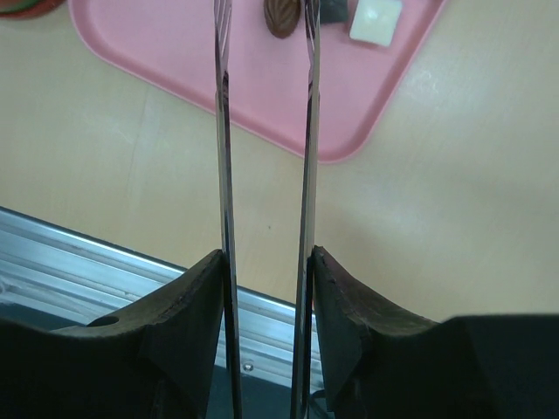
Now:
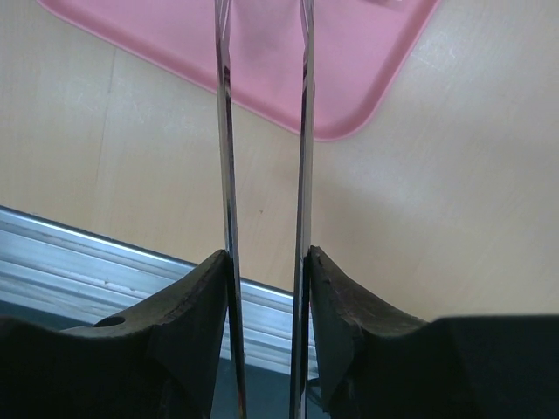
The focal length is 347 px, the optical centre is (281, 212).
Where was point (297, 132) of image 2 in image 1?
[301, 153]
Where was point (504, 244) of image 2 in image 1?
[496, 261]
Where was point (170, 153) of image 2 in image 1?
[190, 174]
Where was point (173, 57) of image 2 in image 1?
[195, 92]
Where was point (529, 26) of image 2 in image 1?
[500, 66]
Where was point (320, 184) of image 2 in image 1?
[322, 203]
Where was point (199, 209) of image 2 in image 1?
[213, 224]
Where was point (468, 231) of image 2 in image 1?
[461, 248]
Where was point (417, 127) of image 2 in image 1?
[407, 151]
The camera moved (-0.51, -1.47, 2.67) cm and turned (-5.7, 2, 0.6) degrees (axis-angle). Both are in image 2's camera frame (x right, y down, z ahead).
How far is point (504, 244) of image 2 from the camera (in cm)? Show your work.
In image 1: (496, 261)
Lens distortion: small
Without the rotation = (496, 261) rotated by (5.7, -2, -0.6) degrees = (478, 223)
Shift in x = 478 - 504 = -26 px
Pixels from centre = 478 - 281 = 197 px
Depth = (focal length * move right - pixels from centre * move ahead) / shift = (347 * (-0.51) - 197 * 2.67) / (-26) = (-176.97 - 525.99) / (-26) = -702.96 / (-26) = 27.0 cm
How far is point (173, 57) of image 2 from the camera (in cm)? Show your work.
In image 1: (195, 92)
Lens distortion: small
Without the rotation = (195, 92) rotated by (5.7, -2, -0.6) degrees = (177, 51)
Shift in y = 51 - 57 = -6 px, too small to triangulate
Estimated depth ~ 20.7 cm
